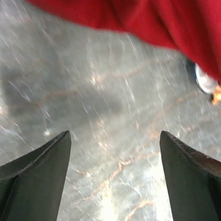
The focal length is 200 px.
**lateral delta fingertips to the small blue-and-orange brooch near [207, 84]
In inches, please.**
right 3.5

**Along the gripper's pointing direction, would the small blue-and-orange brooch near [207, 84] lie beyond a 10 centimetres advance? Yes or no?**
no

